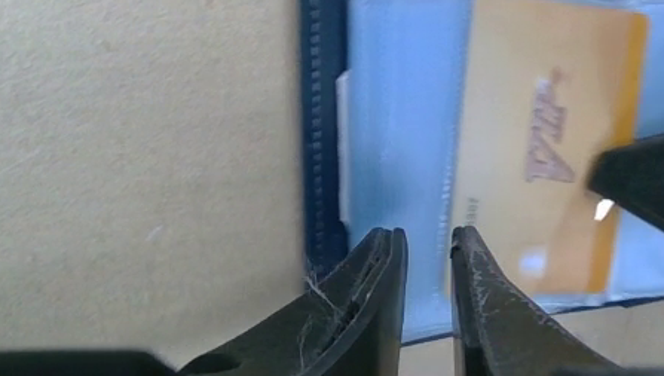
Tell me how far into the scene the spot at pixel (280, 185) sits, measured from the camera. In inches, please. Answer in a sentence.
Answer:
The spot at pixel (280, 185) sits 6.6 in from the camera.
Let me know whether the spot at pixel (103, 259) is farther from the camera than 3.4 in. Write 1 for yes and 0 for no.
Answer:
1
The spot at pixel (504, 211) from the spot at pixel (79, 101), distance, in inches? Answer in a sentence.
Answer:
The distance from the spot at pixel (504, 211) to the spot at pixel (79, 101) is 4.3 in.
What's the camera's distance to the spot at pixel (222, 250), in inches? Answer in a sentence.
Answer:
Measured from the camera, the spot at pixel (222, 250) is 6.7 in away.
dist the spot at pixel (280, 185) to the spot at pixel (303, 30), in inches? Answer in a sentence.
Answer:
The distance separating the spot at pixel (280, 185) and the spot at pixel (303, 30) is roughly 1.6 in.
